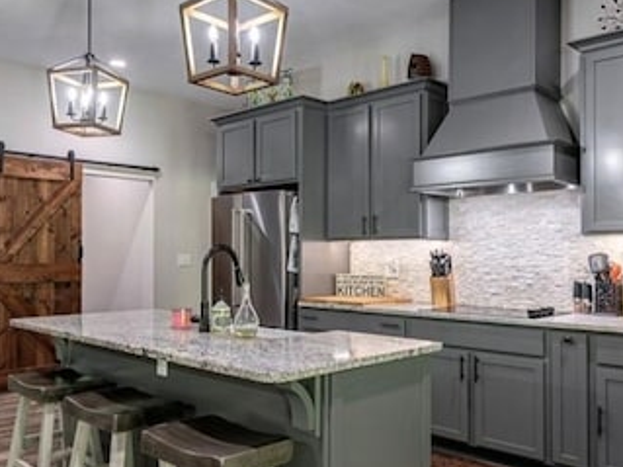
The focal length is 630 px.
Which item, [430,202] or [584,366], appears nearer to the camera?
[584,366]

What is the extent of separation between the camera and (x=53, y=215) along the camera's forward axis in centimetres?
591

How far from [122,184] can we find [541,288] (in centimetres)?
447

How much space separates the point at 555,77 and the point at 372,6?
4.47 feet

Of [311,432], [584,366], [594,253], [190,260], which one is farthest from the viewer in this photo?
[190,260]

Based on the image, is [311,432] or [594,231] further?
[594,231]

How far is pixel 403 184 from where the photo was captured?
15.0 ft

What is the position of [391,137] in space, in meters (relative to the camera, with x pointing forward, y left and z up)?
(4.67, -0.58, 0.70)

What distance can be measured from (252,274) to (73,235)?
84.2 inches

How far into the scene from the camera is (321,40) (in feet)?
17.2

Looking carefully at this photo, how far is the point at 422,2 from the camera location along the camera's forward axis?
14.7 feet

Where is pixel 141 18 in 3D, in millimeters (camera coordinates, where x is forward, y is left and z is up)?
(4719, 1295, 1628)

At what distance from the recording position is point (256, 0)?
7.89 feet

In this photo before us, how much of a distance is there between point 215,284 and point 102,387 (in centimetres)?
270

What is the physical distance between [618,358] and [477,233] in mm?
1454

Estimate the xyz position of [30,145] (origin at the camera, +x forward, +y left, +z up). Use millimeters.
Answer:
(5772, 2653, 826)

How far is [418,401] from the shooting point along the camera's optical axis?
8.12 ft

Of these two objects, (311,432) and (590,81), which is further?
(590,81)

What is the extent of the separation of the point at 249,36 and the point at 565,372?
239 centimetres

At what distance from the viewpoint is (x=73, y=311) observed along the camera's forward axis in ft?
19.8

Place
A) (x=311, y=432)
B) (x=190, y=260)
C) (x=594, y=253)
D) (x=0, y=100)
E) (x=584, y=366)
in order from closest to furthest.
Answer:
(x=311, y=432) < (x=584, y=366) < (x=594, y=253) < (x=0, y=100) < (x=190, y=260)

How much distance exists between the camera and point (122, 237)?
6720mm

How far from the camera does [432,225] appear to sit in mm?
4532
